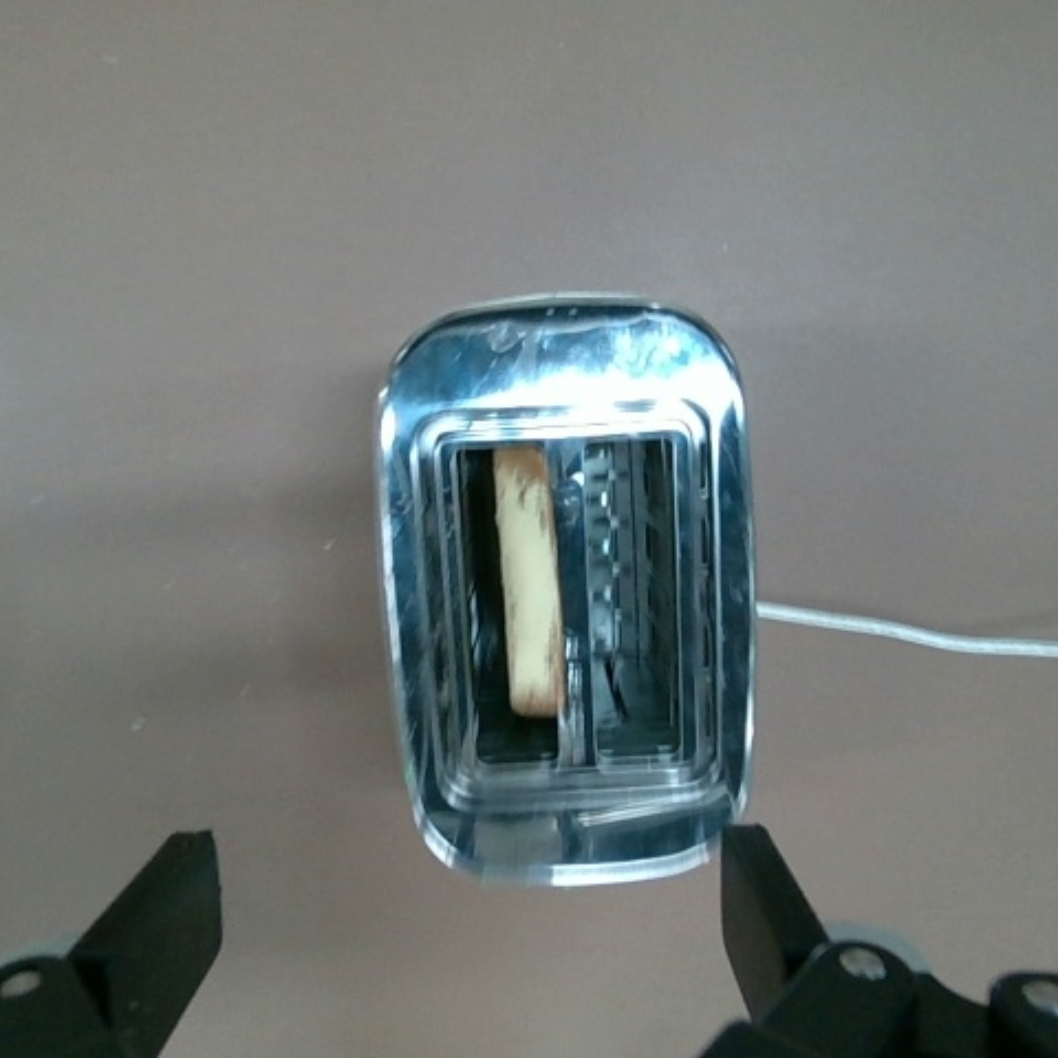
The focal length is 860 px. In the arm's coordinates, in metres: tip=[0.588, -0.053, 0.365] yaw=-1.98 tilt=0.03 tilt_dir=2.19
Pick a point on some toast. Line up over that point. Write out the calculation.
Toast: pixel (527, 580)
Going straight down, the gripper lands at: (504, 610)
Offset right in the image ≈ 0.009 m
Offset up in the image ≈ 0.014 m
Image right, in the arm's axes = (cos(yaw), sin(yaw)) = (cos(-1.98), sin(-1.98)) = (-0.398, -0.917)
Image up, in the arm's axes = (-sin(yaw), cos(yaw)) = (0.917, -0.398)
Move = offset right × image right + offset up × image up = 0.009 × (-0.398, -0.917) + 0.014 × (0.917, -0.398) = (0.009, -0.014) m
New position = tip + move = (0.588, -0.053) + (0.009, -0.014) = (0.597, -0.067) m
Length of the move = √(0.009² + (-0.014)²) = 0.017 m
Already lined up (within 0.02 m)? 0.017 < 0.02, so yes
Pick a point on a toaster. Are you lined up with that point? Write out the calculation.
Toaster: pixel (560, 772)
Going straight down, the gripper lands at: (504, 610)
Offset right in the image ≈ 0.023 m
Offset up in the image ≈ -0.072 m
Image right, in the arm's axes = (cos(yaw), sin(yaw)) = (cos(-1.98), sin(-1.98)) = (-0.398, -0.917)
Image up, in the arm's axes = (-sin(yaw), cos(yaw)) = (0.917, -0.398)
Move = offset right × image right + offset up × image up = 0.023 × (-0.398, -0.917) + (-0.072) × (0.917, -0.398) = (-0.075, 0.008) m
New position = tip + move = (0.588, -0.053) + (-0.075, 0.008) = (0.513, -0.045) m
Length of the move = √((-0.075)² + 0.008²) = 0.075 m
Lined up (within 0.02 m)? 0.075 ≥ 0.02, so no
